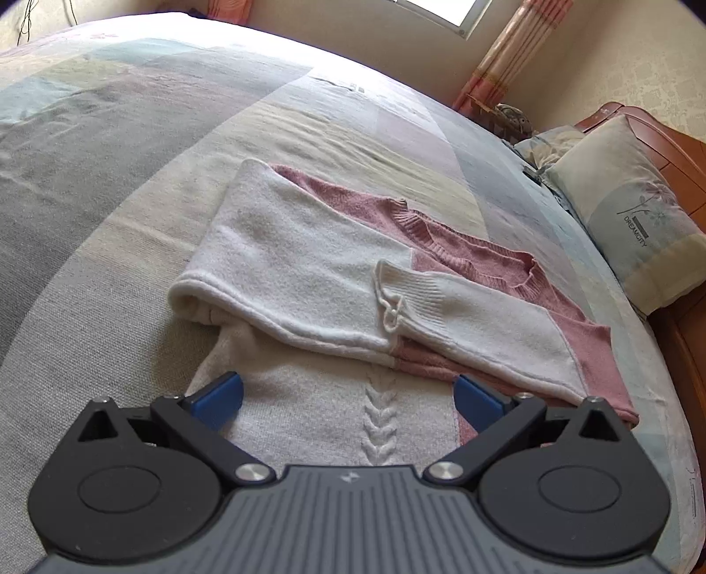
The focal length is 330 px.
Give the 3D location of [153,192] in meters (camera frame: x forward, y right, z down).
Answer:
(0.200, -0.141, -0.076)

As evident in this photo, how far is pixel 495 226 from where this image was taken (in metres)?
0.43

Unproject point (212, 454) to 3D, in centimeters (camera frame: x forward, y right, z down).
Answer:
(6.4, -3.1, 3.5)

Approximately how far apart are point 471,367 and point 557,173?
995 mm

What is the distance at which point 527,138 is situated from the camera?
1.18 meters

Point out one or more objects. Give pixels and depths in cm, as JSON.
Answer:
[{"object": "bed", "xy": [110, 177], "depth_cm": 19.0}]

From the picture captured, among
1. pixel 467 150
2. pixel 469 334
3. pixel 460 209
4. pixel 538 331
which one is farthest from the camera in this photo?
pixel 467 150

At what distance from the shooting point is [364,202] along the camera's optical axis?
11.84 inches

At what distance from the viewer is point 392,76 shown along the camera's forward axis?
1898 millimetres

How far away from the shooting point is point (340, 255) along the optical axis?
23.2 centimetres

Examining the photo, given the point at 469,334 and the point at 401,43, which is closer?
the point at 469,334

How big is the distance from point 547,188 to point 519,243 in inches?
29.56

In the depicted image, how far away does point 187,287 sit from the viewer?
0.471ft

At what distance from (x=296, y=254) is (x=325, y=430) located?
0.372 ft

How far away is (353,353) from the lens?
182 millimetres

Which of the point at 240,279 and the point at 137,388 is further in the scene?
the point at 240,279

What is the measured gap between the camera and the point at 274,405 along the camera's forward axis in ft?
0.48

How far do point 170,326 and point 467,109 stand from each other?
2042 millimetres
